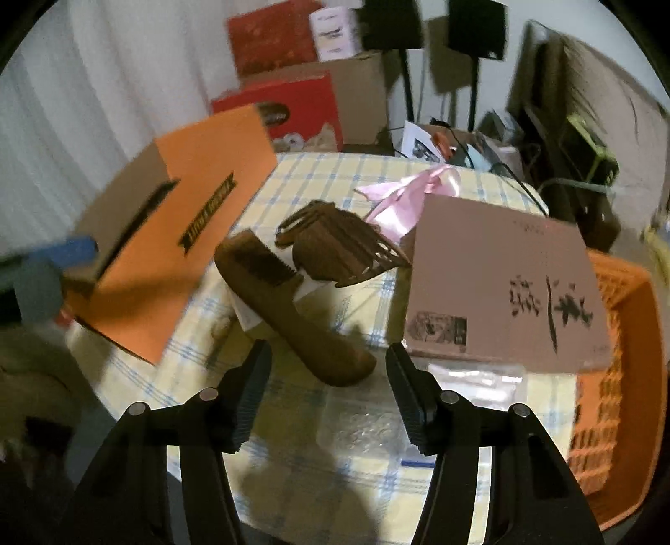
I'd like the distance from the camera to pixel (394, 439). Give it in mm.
131 mm

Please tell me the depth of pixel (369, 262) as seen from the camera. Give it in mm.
168 mm

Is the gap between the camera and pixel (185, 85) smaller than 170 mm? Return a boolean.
False

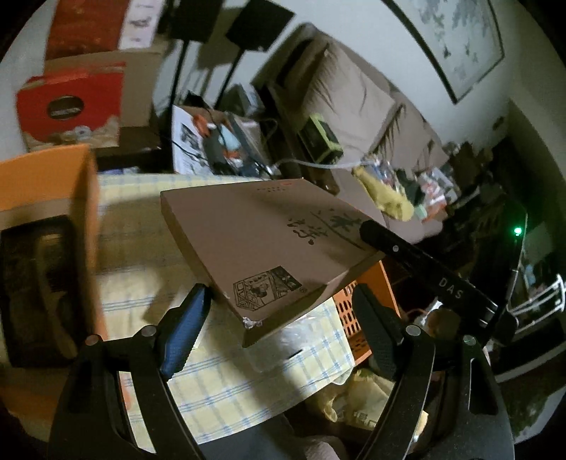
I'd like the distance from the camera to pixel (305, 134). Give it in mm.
598 mm

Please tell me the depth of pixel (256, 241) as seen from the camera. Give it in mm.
147 mm

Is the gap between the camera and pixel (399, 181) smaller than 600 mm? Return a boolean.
False

